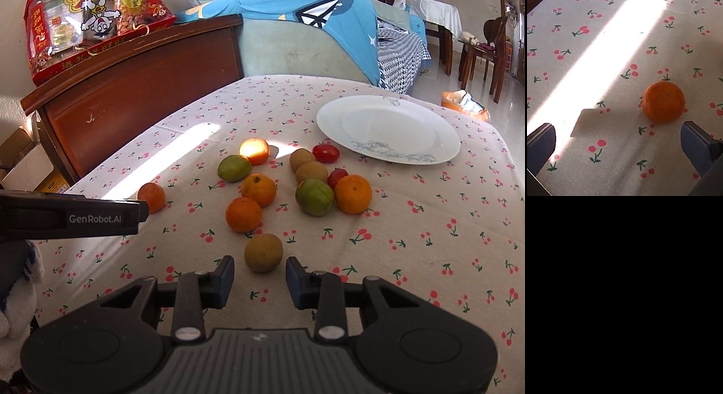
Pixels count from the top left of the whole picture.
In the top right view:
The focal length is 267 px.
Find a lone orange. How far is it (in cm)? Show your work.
Pixel: (663, 101)
Opposite edges: (643, 112), (683, 92)
Span in the image = √((683 − 643)² + (112 − 92)²) = 45 px
Actual span ≈ 3.2 cm
Distance = focal length × actual span / span in the image = 267 × 3.2 / 45 = 19.0 cm
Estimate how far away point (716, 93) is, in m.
0.214
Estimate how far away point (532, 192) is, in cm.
6.6
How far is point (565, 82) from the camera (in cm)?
23.2
